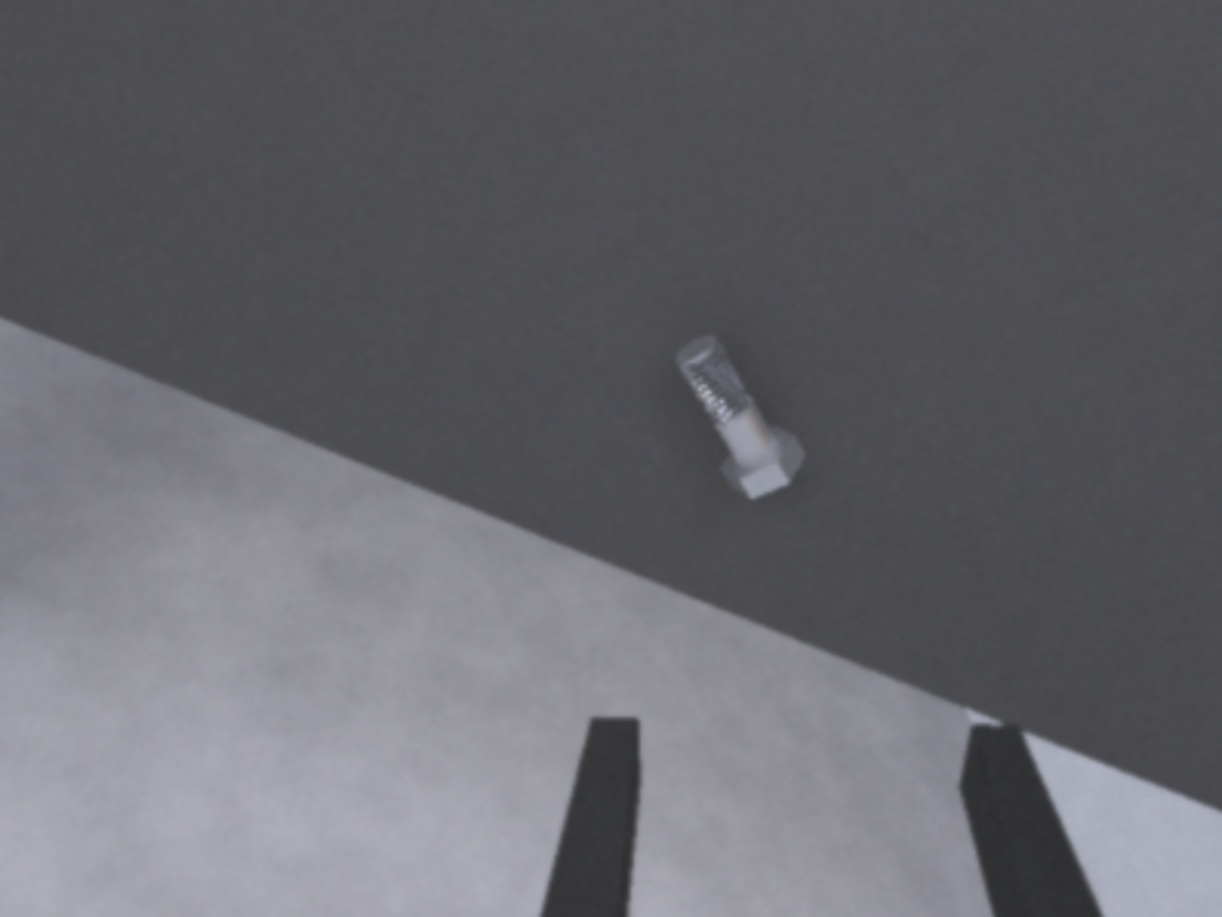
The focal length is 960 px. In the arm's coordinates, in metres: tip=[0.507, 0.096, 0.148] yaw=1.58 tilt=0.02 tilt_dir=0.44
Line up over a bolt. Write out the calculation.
Bolt: pixel (740, 423)
Spot straight below the gripper: (771, 436)
Offset right in the image ≈ -0.006 m
Offset up in the image ≈ 0.004 m
Image right, in the arm's axes = (cos(yaw), sin(yaw)) = (cos(1.58), sin(1.58)) = (-0.009, 1.000)
Image up, in the arm's axes = (-sin(yaw), cos(yaw)) = (-1.000, -0.009)
Move = offset right · image right + offset up · image up = -0.006 · (-0.009, 1.000) + 0.004 · (-1.000, -0.009) = (-0.004, -0.006) m
Goal = tip + move = (0.507, 0.096) + (-0.004, -0.006) = (0.503, 0.090) m
Length of the move = √((-0.004)² + (-0.006)²) = 0.007 m
Lined up before moving (within 0.02 m)? 0.007 < 0.02, so yes
